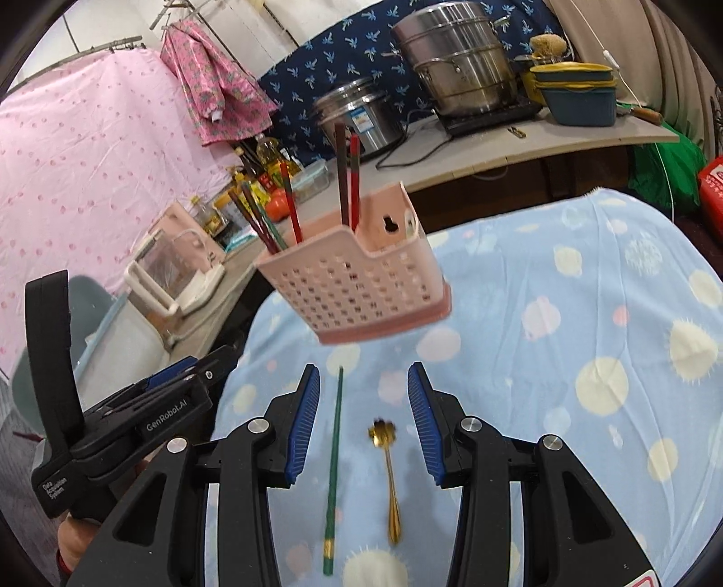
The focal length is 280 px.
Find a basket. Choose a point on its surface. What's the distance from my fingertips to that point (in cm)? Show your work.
Where the fingertips would meet: at (365, 381), depth ≈ 12.9 cm
Basket: at (373, 282), depth ≈ 28.5 cm
Ahead = object depth − fingertip depth = 28.5 − 12.9 = 15.6 cm
Right of the fingertips ≈ 0.9 cm
Down from the fingertips ≈ -5.8 cm
Straight-line distance = √(ahead² + right² + down²) = √(15.6² + 0.9² + (-5.8)²) = 16.7 cm
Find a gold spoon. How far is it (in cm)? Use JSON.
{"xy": [382, 433], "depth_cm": 24.1}
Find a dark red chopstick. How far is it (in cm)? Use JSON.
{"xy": [284, 170], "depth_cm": 29.1}
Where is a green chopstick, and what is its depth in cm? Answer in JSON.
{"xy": [337, 414], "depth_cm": 28.7}
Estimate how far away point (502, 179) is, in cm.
56.4
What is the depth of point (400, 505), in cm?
18.9
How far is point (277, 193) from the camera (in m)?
0.820
